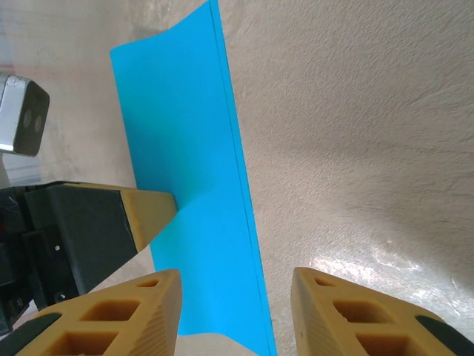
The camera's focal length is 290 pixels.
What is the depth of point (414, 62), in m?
0.086
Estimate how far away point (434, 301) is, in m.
0.096
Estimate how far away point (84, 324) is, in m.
0.060
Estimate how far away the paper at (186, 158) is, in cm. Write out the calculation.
True size ~ 19.2 cm
Edge pixels: (165, 32), (215, 332)
Apparent size = sqrt((215 - 165)**2 + (332 - 32)**2) = 304 px
Distance from the camera = focal length * true size / apparent size = 290 * 19.2 / 304 = 18.3 cm
